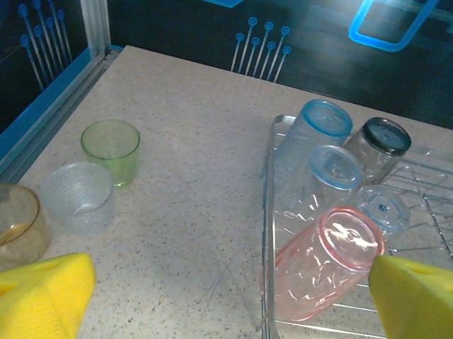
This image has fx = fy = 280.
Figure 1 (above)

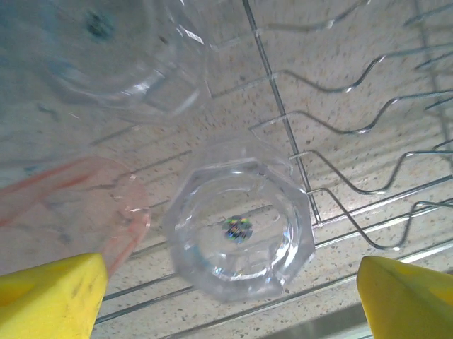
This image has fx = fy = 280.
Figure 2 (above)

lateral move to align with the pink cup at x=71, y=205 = left by 0.137 m
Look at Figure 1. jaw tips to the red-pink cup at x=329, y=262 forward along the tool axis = 0.102 m
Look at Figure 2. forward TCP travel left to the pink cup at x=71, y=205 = 0.126 m
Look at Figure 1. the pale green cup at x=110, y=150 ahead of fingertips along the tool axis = 0.309 m
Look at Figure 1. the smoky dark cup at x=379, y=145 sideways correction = right by 0.179 m
